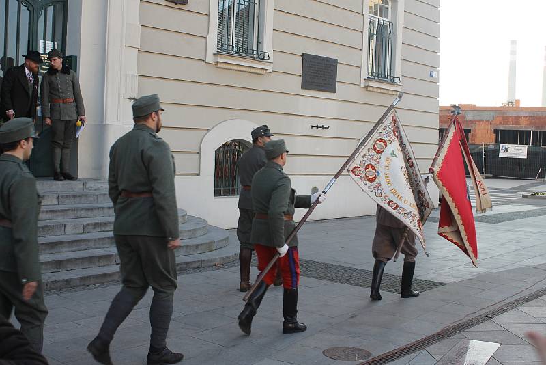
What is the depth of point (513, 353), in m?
5.258
